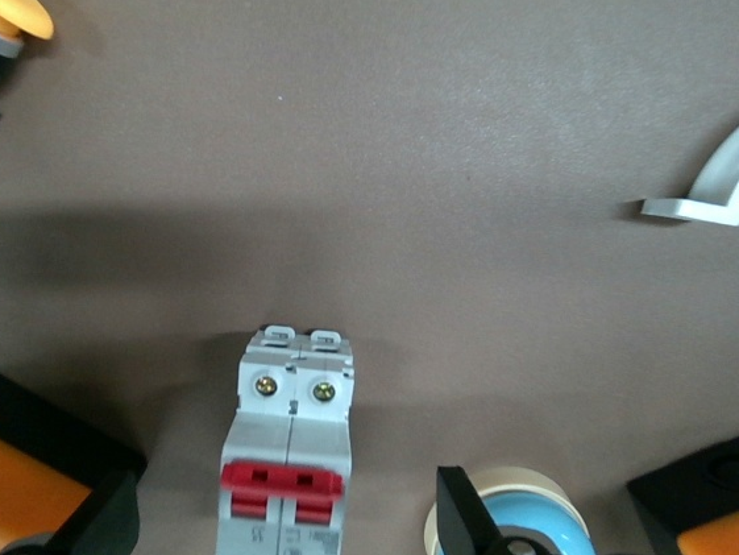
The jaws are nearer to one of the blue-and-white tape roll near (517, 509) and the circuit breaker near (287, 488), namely the circuit breaker.
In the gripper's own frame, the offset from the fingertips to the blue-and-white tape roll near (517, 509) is 8.3 cm to the right, 2.2 cm down and 1.8 cm forward.
